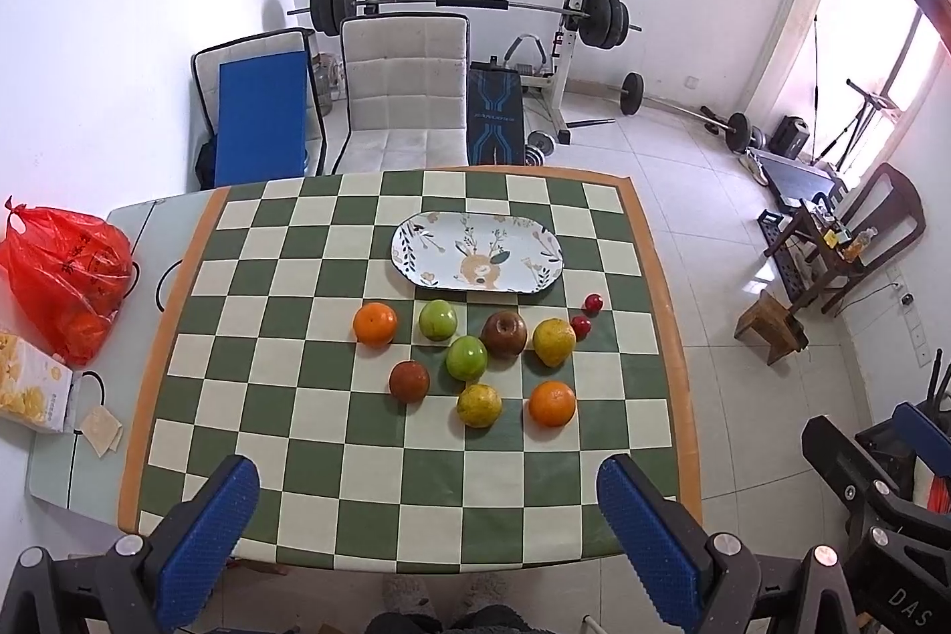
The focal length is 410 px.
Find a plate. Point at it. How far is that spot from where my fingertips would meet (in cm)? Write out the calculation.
Where the fingertips would meet: at (426, 443), depth ≈ 13.1 cm
Plate: at (441, 249), depth ≈ 66.6 cm
Ahead = object depth − fingertip depth = 66.6 − 13.1 = 53.5 cm
Right of the fingertips ≈ 2.3 cm
Down from the fingertips ≈ -17.8 cm
Straight-line distance = √(ahead² + right² + down²) = √(53.5² + 2.3² + (-17.8)²) = 56.4 cm
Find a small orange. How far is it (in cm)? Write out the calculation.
Location: (552, 406)
Opposite edges: (552, 381), (552, 427)
Apparent span = 427 − 381 = 46 px
Real span ≈ 6.1 cm
Depth = focal length × real span / apparent span = 410 × 6.1 / 46 = 54.4 cm
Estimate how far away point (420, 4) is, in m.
1.598
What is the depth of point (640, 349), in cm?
59.1
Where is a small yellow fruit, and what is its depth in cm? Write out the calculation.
Location: (552, 339)
Opposite edges: (537, 356), (569, 324)
Apparent span = √((569 − 537)² + (356 − 324)²) = 45 px
Real span ≈ 6.4 cm
Depth = focal length × real span / apparent span = 410 × 6.4 / 45 = 58.3 cm
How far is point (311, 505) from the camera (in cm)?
49.6
